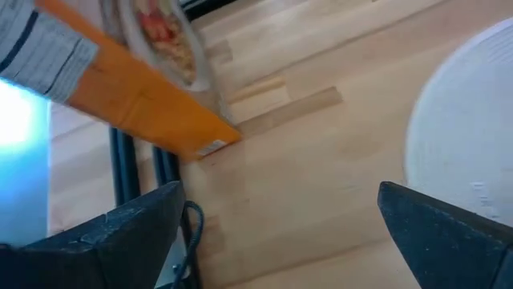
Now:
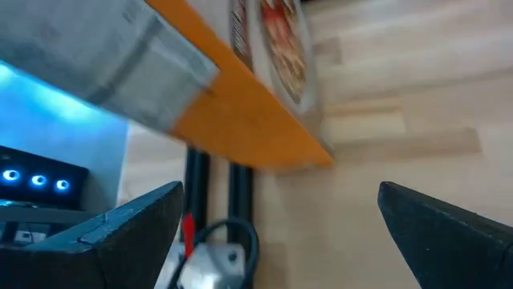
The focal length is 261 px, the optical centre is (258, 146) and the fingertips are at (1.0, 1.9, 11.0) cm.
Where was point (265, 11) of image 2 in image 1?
[142, 17]
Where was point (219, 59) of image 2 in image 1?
[95, 38]
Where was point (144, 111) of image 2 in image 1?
[39, 80]
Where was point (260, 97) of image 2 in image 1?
[140, 70]
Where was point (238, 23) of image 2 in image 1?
[112, 20]
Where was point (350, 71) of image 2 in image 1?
[240, 64]
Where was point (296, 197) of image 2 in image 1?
[218, 174]
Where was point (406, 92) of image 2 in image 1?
[285, 71]
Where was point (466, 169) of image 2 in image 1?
[335, 117]
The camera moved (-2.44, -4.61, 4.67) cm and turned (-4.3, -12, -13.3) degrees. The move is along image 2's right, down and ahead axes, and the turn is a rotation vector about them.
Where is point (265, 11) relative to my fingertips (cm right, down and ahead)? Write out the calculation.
Same point in image 1: (142, 17)
Lens distortion: small
With the camera's turn undone = (142, 17) rotated by (4.3, 12, 13.3) degrees = (232, -17)
Parallax in x = 232 - 265 = -33 px
Pixels from centre = 232 - 258 = -26 px
Depth = (focal length × move right - pixels from centre × move ahead) / parallax = (261 × (-2.44) - (-26) × 4.67) / (-33) = (-636.84 - (-121.42)) / (-33) = -515.42 / (-33) = 15.6 cm
Right of the camera = (x - centre x) × depth / focal length = (265 - 258) × 15.6 / 261 = 0.4 cm
Down from the camera = (y - centre y) × depth / focal length = (11 - 146) × 15.6 / 261 = -8.1 cm
Offset = (right, down, depth) - fingertips = (0.4, -8.1, 15.6) - (1.0, 1.9, 11.0) = (-0.6, -10.0, 4.6) cm
If I closed now, would that point be between the fingertips? no
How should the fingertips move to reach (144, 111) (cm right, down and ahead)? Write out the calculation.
Same point in image 1: (39, 80)
Lens distortion: small
With the camera's turn undone = (39, 80) rotated by (4.3, 12, 13.3) degrees = (134, 31)
Parallax in y = 31 - 111 = -80 px
Pixels from centre = 31 - 146 = -115 px
Depth = (focal length × move down - pixels from centre × move ahead) / parallax = (261 × (-4.61) - (-115) × 4.67) / (-80) = (-1203.21 - (-537.05)) / (-80) = -666.16 / (-80) = 8.3 cm
Right of the camera = (x - centre x) × depth / focal length = (144 - 258) × 8.3 / 261 = -3.6 cm
Down from the camera = (y - centre y) × depth / focal length = (111 - 146) × 8.3 / 261 = -1.1 cm
Offset = (right, down, depth) - fingertips = (-3.6, -1.1, 8.3) - (1.0, 1.9, 11.0) = (-4.6, -3.0, -2.7) cm
If I closed now, would that point be between the fingertips? no
